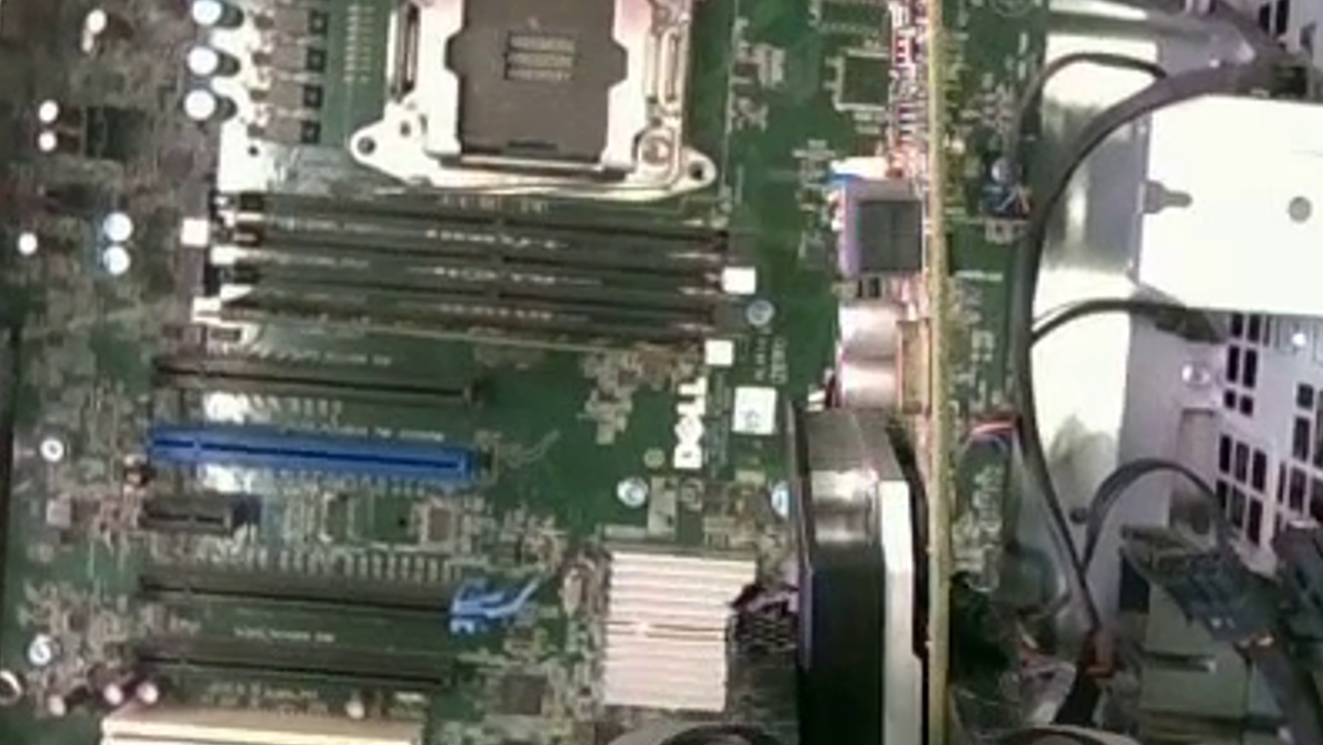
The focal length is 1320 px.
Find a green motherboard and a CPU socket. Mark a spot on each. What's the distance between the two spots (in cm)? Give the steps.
Green motherboard: pixel (559, 375), depth ≈ 37.5 cm
CPU socket: pixel (536, 48), depth ≈ 37.0 cm
Gap across the image ≈ 9.3 cm
Depth gap = 37.5 − 37.0 = 0.5 cm
Distance = √(gap across the image² + depth gap²) = √(9.3² + 0.5²) = 9.3 cm
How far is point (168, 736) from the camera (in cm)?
36.3
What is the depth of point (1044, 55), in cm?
37.6
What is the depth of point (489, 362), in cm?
37.3
